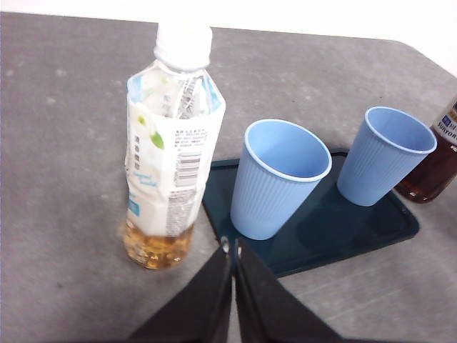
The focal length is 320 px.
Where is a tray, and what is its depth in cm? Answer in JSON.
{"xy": [329, 230], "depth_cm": 38.2}
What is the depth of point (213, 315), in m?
0.079
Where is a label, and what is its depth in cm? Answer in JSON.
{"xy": [170, 150], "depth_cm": 20.6}
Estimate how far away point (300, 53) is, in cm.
74.2
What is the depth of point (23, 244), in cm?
28.9
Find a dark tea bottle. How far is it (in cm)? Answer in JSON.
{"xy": [423, 185], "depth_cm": 44.4}
